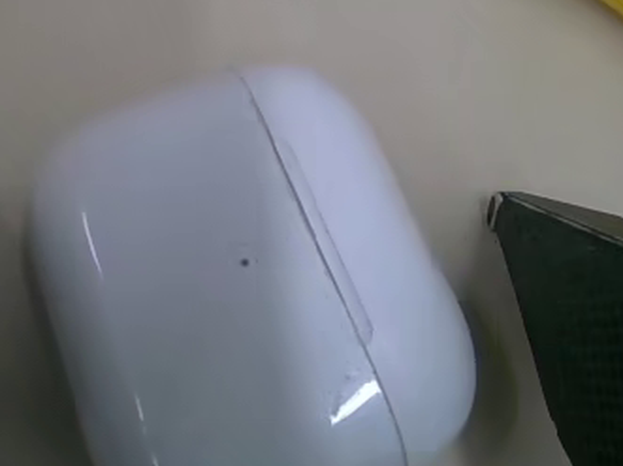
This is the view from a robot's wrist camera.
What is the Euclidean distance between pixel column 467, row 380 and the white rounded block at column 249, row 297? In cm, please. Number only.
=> 2.7
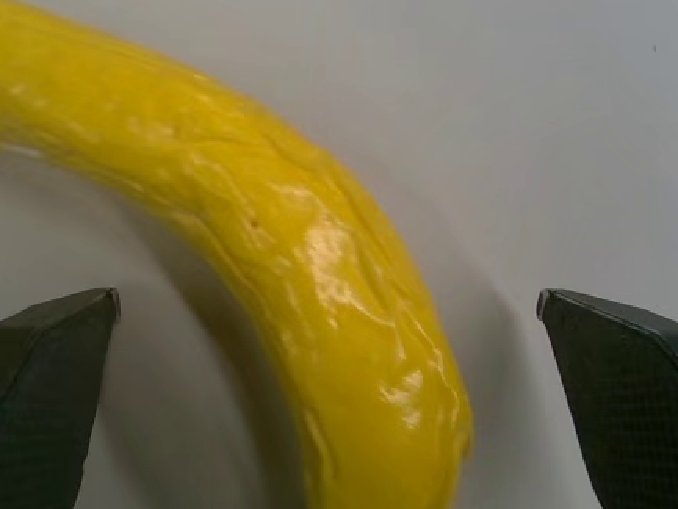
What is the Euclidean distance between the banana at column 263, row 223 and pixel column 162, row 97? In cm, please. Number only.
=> 2.1
